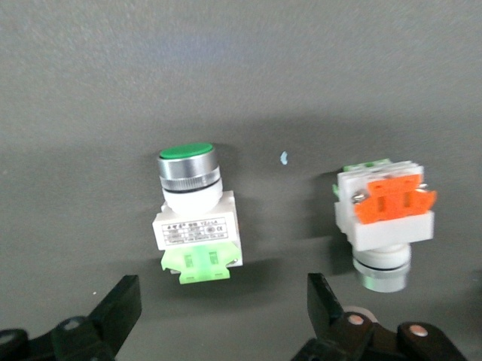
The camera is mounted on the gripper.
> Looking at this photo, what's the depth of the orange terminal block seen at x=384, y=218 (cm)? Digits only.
13.1
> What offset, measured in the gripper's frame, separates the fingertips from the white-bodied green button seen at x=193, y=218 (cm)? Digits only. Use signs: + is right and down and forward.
-1.2, -4.9, -2.9
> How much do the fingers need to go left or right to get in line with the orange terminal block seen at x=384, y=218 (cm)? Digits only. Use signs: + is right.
7.4
